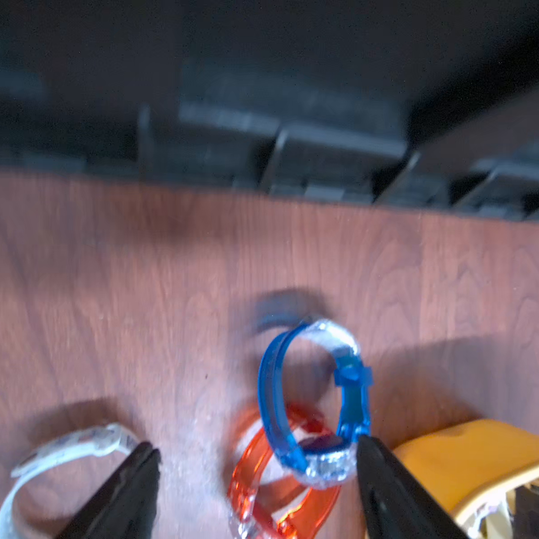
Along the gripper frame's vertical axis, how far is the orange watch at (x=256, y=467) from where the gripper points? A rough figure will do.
3 in down
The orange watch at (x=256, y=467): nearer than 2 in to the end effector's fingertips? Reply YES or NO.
NO
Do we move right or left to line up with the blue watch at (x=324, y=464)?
Right
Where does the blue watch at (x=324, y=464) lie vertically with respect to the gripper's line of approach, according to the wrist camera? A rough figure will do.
2 in down
